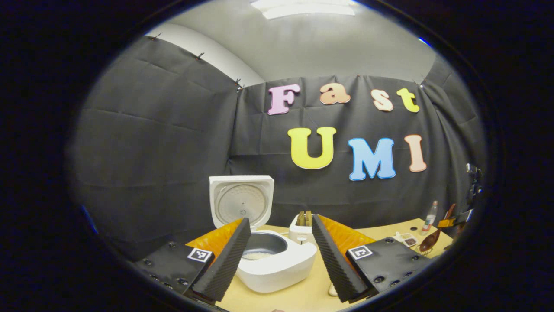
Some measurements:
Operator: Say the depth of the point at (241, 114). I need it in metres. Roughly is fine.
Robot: 1.24 metres.
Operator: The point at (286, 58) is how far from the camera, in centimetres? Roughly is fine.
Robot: 205 centimetres.
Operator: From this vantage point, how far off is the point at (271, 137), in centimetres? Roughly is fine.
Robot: 107 centimetres.
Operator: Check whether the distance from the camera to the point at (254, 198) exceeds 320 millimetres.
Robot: Yes.
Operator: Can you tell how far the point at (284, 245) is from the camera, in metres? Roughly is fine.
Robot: 0.42 metres.
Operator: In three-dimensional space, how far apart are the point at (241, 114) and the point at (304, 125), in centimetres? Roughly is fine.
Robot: 63 centimetres.
